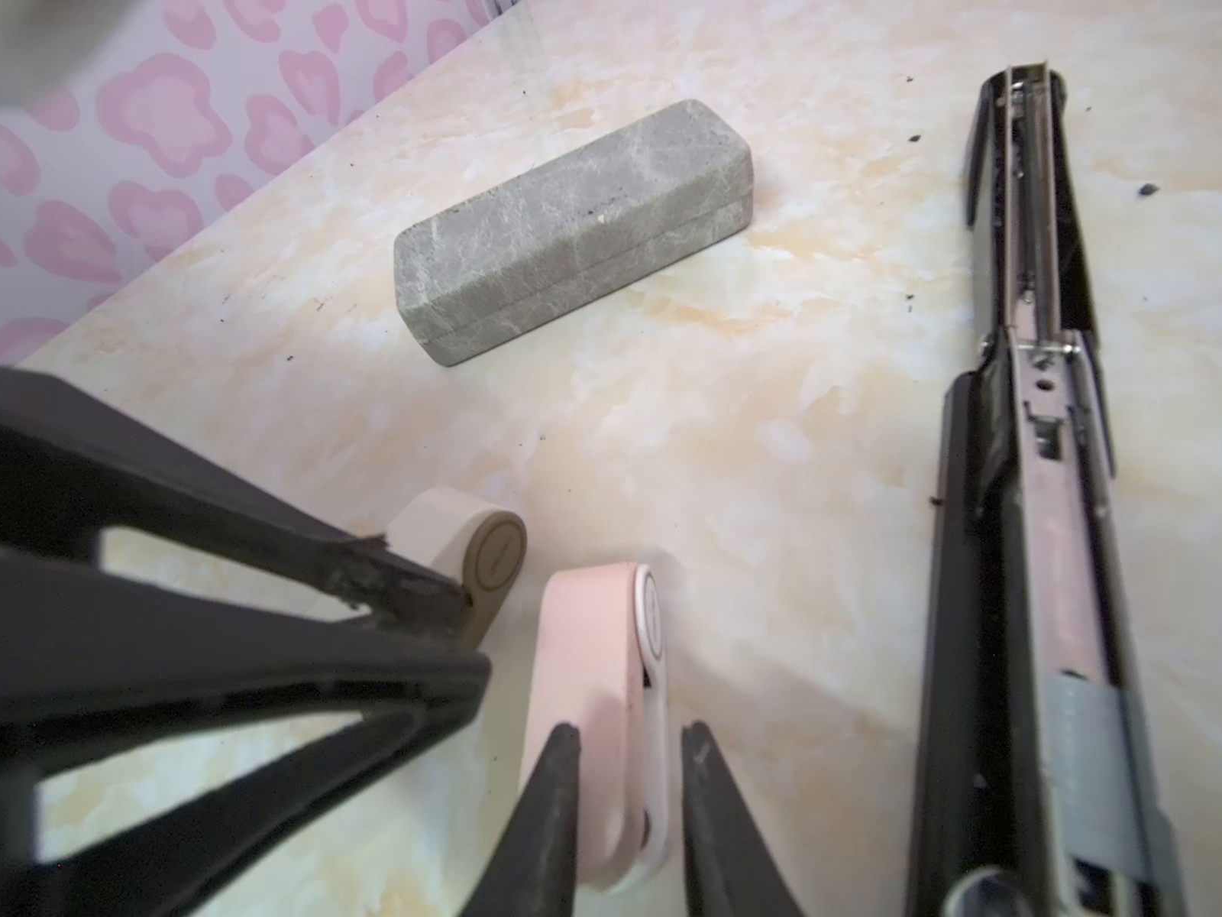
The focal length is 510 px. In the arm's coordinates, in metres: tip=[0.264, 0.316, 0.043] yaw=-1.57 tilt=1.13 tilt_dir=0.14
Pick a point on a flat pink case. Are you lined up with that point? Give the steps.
Flat pink case: pixel (596, 675)
Going straight down, the gripper lands at: (625, 755)
Gap right in the image ≈ -0.006 m
Gap up in the image ≈ 0.014 m
Image right, in the arm's axes = (cos(yaw), sin(yaw)) = (cos(-1.57), sin(-1.57)) = (0.001, -1.000)
Image up, in the arm's axes = (-sin(yaw), cos(yaw)) = (1.000, 0.001)
Move = gap right × image right + gap up × image up = -0.006 × (0.001, -1.000) + 0.014 × (1.000, 0.001) = (0.014, 0.006) m
Target = tip + move = (0.264, 0.316) + (0.014, 0.006) = (0.278, 0.322) m
Length of the move = √(0.014² + 0.006²) = 0.015 m
Lined up (within 0.02 m)? 0.015 < 0.02, so yes
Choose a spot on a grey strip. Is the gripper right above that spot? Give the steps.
Grey strip: pixel (1088, 723)
Going straight down, the gripper lands at: (625, 755)
Gap right in the image ≈ 0.080 m
Gap up in the image ≈ 0.002 m
Image right, in the arm's axes = (cos(yaw), sin(yaw)) = (cos(-1.57), sin(-1.57)) = (0.001, -1.000)
Image up, in the arm's axes = (-sin(yaw), cos(yaw)) = (1.000, 0.001)
Move = gap right × image right + gap up × image up = 0.080 × (0.001, -1.000) + 0.002 × (1.000, 0.001) = (0.002, -0.080) m
Target = tip + move = (0.264, 0.316) + (0.002, -0.080) = (0.266, 0.236) m
Length of the move = √(0.002² + (-0.080)²) = 0.080 m
Lined up (within 0.02 m)? 0.080 ≥ 0.02, so no
